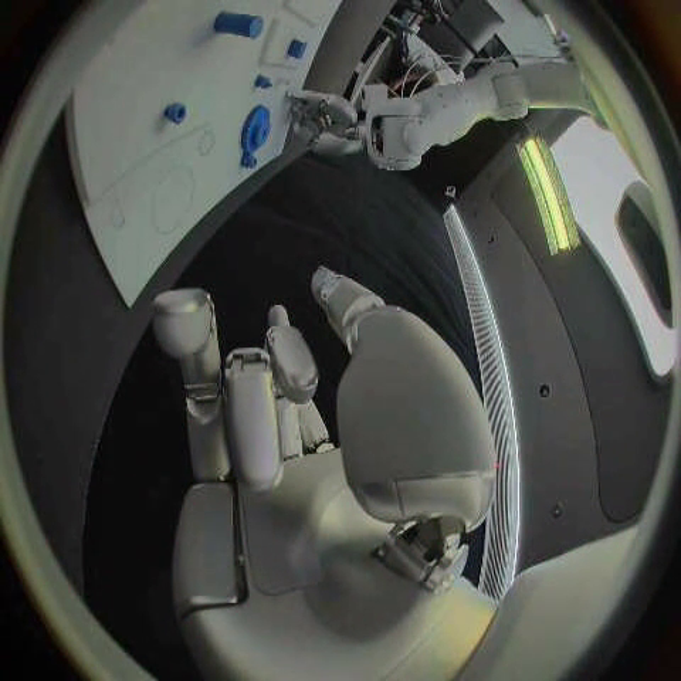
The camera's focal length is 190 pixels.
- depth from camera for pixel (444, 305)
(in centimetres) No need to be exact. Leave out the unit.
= 136
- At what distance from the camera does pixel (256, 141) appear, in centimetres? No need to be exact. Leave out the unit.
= 21
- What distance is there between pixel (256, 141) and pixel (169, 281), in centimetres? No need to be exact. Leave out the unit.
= 21
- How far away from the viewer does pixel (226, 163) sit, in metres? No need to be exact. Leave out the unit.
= 0.20
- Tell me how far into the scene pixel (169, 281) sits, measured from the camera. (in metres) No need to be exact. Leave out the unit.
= 0.21
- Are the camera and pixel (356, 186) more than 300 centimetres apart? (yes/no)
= no
